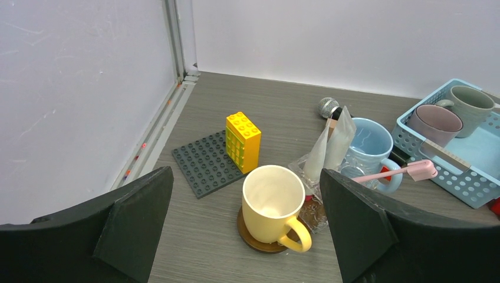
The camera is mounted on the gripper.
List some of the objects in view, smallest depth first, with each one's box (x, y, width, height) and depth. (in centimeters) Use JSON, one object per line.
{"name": "pink plastic brush", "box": [353, 160, 85, 23], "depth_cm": 30.6}
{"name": "brown round coaster", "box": [237, 208, 63, 46], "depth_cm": 37.6}
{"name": "yellow mug", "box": [242, 165, 70, 87], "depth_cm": 39.2}
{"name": "yellow toy brick block", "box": [226, 111, 35, 63], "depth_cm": 42.6}
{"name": "light blue plastic basket", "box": [392, 79, 108, 130], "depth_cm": 43.2}
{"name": "light blue mug", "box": [339, 117, 64, 76], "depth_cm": 47.8}
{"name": "mauve cup", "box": [406, 104, 57, 54], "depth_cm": 53.3}
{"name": "gray green mug", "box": [435, 85, 60, 53], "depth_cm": 59.6}
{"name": "silver black microphone", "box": [318, 97, 22, 22], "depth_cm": 59.7}

